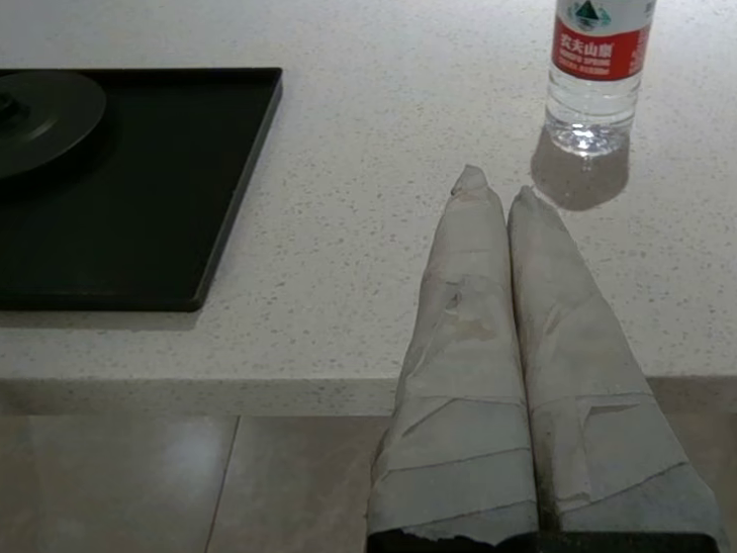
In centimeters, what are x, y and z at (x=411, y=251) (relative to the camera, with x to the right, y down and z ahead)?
(2.7, -1.5, 39.8)

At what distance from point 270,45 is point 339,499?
2.686ft

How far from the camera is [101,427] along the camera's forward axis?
130.4 cm

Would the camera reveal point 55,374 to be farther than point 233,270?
No

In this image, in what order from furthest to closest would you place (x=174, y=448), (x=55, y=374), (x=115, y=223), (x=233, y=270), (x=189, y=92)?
1. (x=174, y=448)
2. (x=189, y=92)
3. (x=115, y=223)
4. (x=233, y=270)
5. (x=55, y=374)

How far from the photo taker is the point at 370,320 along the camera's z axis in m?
0.366

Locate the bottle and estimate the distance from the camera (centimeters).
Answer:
(605,43), 37.9 centimeters

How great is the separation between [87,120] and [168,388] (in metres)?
0.242

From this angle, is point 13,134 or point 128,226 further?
point 13,134

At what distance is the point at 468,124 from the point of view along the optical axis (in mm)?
478

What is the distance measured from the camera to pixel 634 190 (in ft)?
1.347

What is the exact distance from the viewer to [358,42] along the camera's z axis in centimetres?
57.8

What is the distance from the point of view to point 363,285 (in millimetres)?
384

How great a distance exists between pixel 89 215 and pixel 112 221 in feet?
0.059

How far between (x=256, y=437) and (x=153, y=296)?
0.912 meters

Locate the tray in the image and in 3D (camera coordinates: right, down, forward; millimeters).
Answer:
[203,196], at (-109, -54, 450)

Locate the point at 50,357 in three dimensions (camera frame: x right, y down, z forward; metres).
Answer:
(-0.172, 0.044, 0.376)

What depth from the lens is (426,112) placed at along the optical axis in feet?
1.620

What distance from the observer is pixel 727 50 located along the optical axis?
51.2 cm
